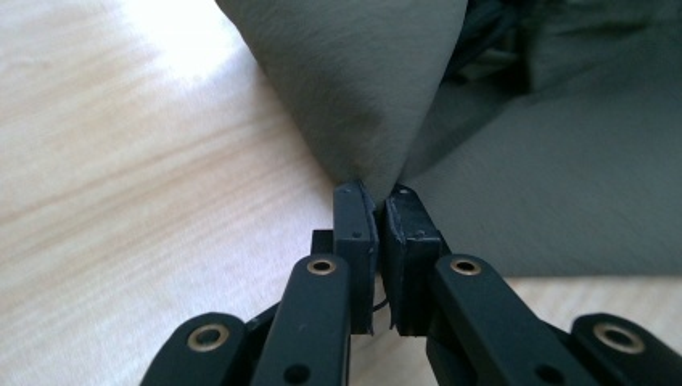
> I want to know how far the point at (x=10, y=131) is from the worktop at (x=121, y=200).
5.3 cm
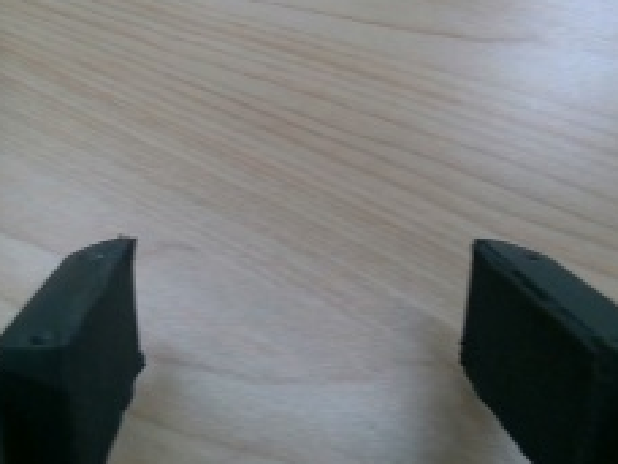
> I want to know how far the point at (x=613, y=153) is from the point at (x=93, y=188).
12.3 cm
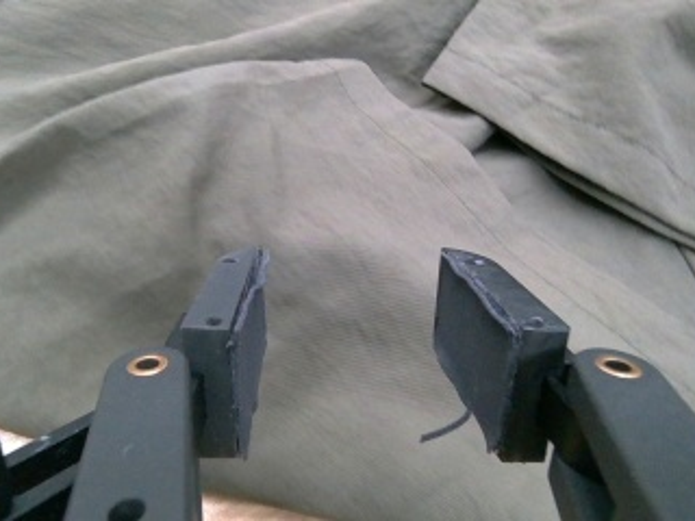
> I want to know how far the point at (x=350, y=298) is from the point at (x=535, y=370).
6.5 cm
